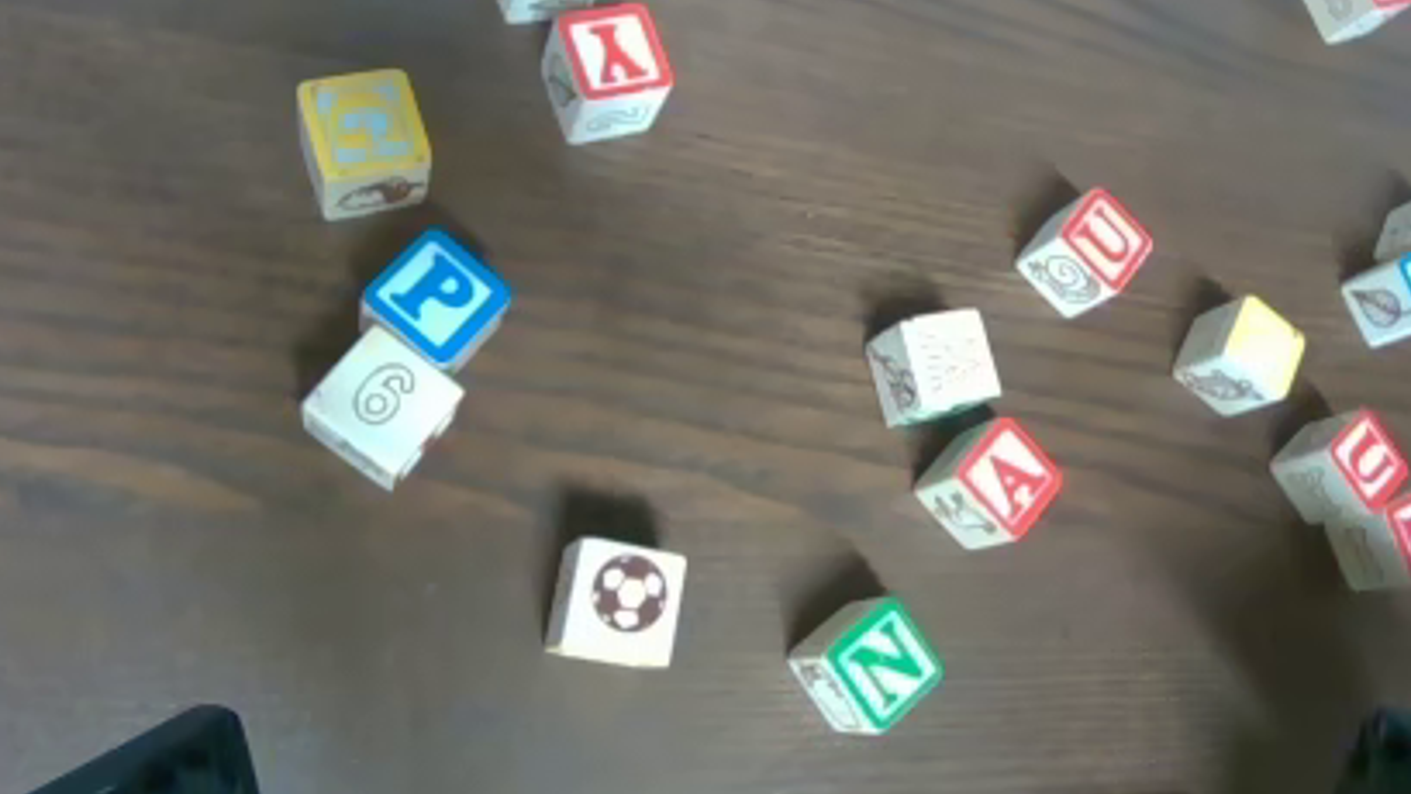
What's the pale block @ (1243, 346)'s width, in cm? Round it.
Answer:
Looks like 4 cm.
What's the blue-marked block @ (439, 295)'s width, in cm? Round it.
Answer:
Looks like 3 cm.
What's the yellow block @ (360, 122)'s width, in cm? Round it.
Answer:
Looks like 3 cm.
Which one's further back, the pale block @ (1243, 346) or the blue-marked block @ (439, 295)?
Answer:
The pale block, by depth.
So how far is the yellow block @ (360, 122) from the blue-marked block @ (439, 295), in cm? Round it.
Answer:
Just about 5 cm.
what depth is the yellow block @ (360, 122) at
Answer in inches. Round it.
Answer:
12 in.
